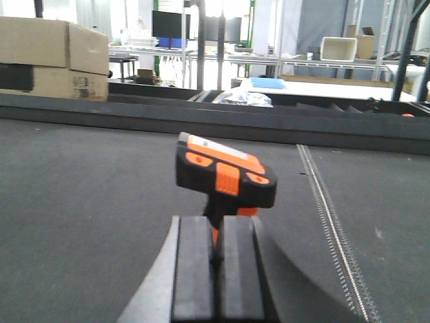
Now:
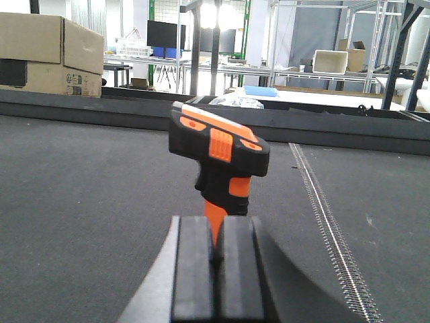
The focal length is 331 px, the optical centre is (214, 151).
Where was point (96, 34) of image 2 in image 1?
[101, 35]
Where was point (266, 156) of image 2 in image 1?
[273, 189]
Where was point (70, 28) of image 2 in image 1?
[75, 31]
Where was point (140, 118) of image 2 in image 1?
[148, 121]
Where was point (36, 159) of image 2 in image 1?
[47, 169]
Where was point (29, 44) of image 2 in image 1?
[36, 49]
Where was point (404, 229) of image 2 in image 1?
[414, 242]
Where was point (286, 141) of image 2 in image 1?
[294, 143]
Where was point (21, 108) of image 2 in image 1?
[30, 112]
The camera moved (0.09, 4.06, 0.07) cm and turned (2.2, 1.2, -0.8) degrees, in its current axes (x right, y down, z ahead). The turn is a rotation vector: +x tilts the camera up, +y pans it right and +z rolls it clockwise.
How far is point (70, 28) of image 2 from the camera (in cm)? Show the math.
Same point in image 1: (75, 31)
Lens distortion: small
Corrected for the turn = (75, 31) rotated by (-2.2, -1.2, 0.8) degrees = (70, 42)
Parallax in y = 42 − 28 = 14 px
Pixels from centre = 42 − 151 = -109 px
Depth = (focal length × move down − pixels from centre × move ahead) ÷ parallax = (331 × 4.06 − (-109) × 0.07) ÷ 14 = (1343.86 − (-7.63)) ÷ 14 = 1351.49 ÷ 14 = 96.5 cm
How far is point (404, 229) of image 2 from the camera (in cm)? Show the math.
Same point in image 1: (414, 242)
Lens distortion: small
Corrected for the turn = (414, 242) rotated by (-2.2, -1.2, 0.8) degrees = (406, 257)
Parallax in y = 257 − 229 = 28 px
Pixels from centre = 257 − 151 = 106 px
Depth = (focal length × move down − pixels from centre × move ahead) ÷ parallax = (331 × 4.06 − 106 × 0.07) ÷ 28 = (1343.86 − 7.42) ÷ 28 = 1336.44 ÷ 28 = 47.7 cm
